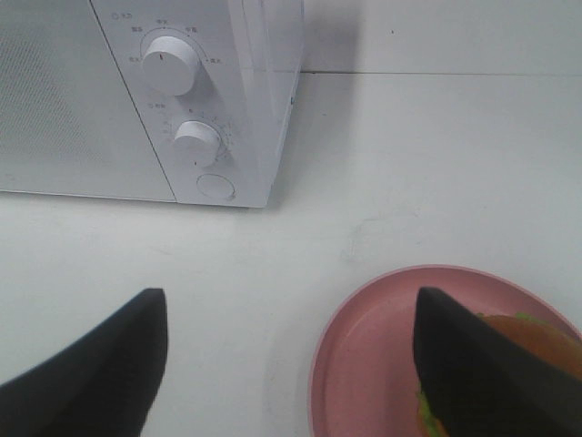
The distance from the fingertips to the plate at pixel (364, 365) is 0.260 m.
Along the tool axis, the burger at pixel (538, 334) sits beyond the tool tip by 0.115 m.
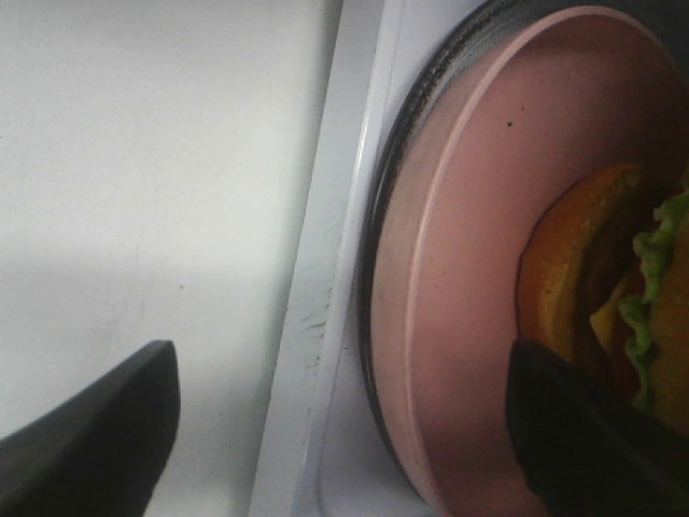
The distance from the fingertips to the burger at pixel (571, 270) is 0.123 m.
Along the tool axis, the pink plate at pixel (463, 280) sits beyond the tool tip by 0.094 m.
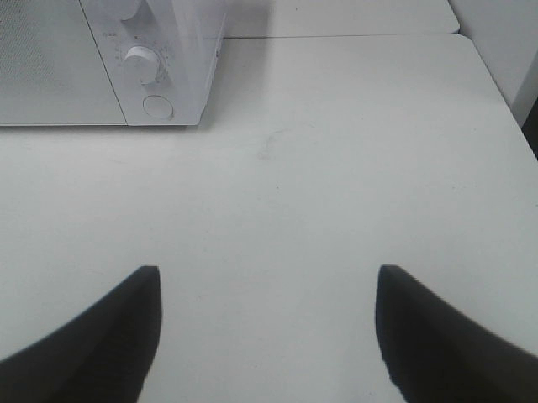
The distance from the fingertips to the microwave at pixel (84, 67) is 0.445 m.
